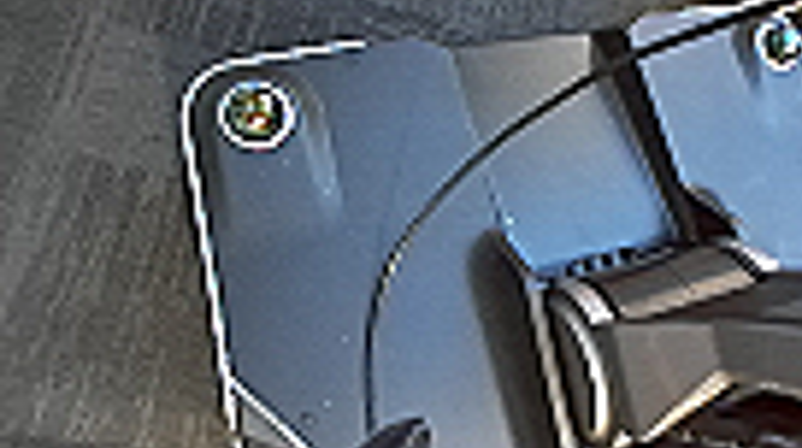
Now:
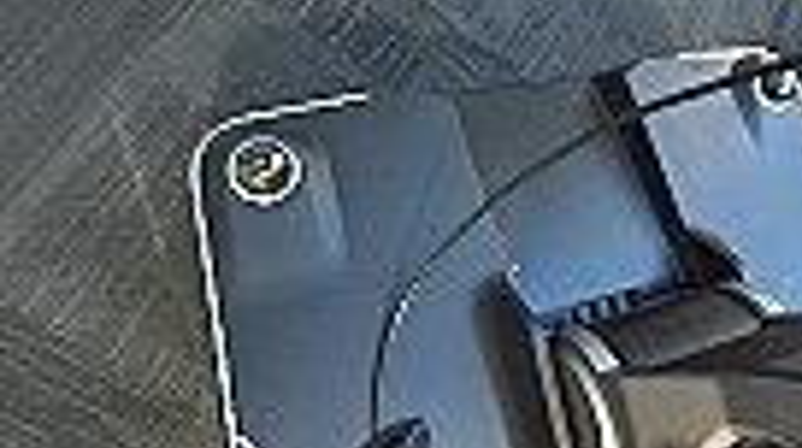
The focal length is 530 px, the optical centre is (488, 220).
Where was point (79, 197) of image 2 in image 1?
[40, 300]
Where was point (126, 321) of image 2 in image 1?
[138, 404]
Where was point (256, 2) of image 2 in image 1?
[143, 35]
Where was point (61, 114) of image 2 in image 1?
out of view
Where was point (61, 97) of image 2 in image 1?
out of view
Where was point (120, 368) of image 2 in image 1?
out of view
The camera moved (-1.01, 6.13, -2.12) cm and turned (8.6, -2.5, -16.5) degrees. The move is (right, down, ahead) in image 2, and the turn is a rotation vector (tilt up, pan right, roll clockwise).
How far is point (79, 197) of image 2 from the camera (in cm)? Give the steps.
In image 1: (40, 300)
Lens distortion: small
Corrected for the turn = (40, 300) rotated by (-8.6, 2.5, 16.5) degrees = (56, 251)
Parallax in y = 251 − 197 = 54 px
Pixels from centre = 251 − 220 = 31 px
Depth = (focal length × move down − pixels from centre × move ahead) / parallax = (530 × 6.13 − 31 × (-2.12)) / 54 = (3248.9 − (-65.72)) / 54 = 3314.62 / 54 = 61.4 cm
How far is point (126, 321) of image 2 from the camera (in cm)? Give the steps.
In image 1: (138, 404)
Lens distortion: small
Corrected for the turn = (138, 404) rotated by (-8.6, 2.5, 16.5) degrees = (104, 381)
Parallax in y = 381 − 321 = 60 px
Pixels from centre = 381 − 220 = 161 px
Depth = (focal length × move down − pixels from centre × move ahead) / parallax = (530 × 6.13 − 161 × (-2.12)) / 60 = (3248.9 − (-341.32)) / 60 = 3590.22 / 60 = 59.8 cm
